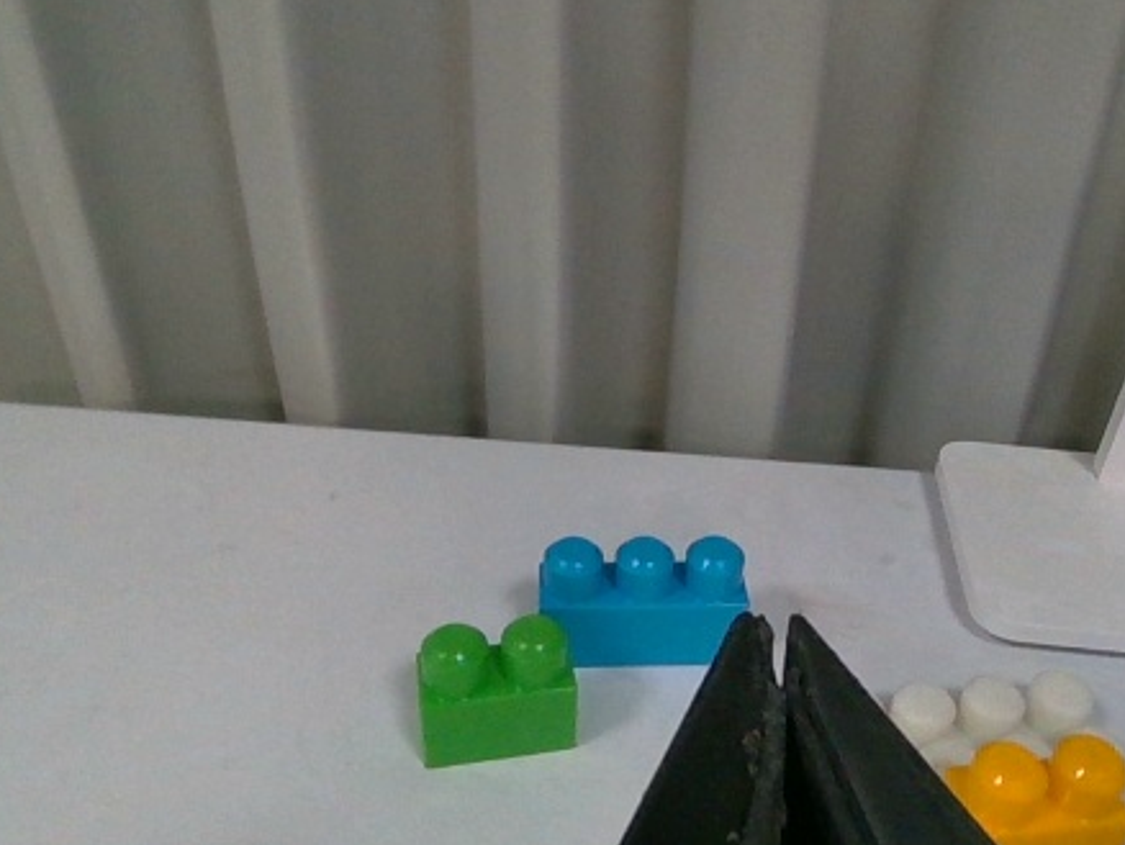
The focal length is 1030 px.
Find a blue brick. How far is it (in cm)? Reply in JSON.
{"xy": [643, 607], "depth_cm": 46.9}
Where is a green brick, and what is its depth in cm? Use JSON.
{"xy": [499, 699], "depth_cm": 41.7}
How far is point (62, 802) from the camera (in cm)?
41.5
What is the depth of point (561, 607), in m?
0.465
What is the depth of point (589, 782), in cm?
43.4
